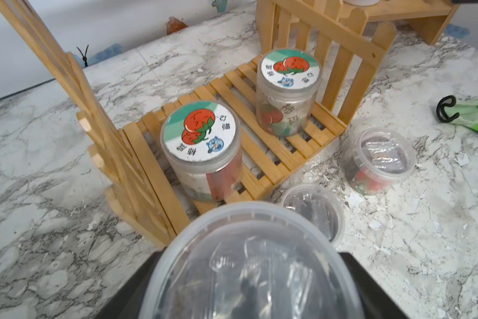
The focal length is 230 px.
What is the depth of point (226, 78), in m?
0.423
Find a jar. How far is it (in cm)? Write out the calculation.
Position in the image: (200, 132)
Endpoints: (198, 101), (203, 201)
Span in the image = sqrt((203 - 198)**2 + (201 - 101)**2) = 100 px
True span ~ 10.9 cm
Depth = focal length * true span / span in the image = 230 * 10.9 / 100 = 25.1 cm
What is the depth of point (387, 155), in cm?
28.3
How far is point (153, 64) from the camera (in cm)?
47.0
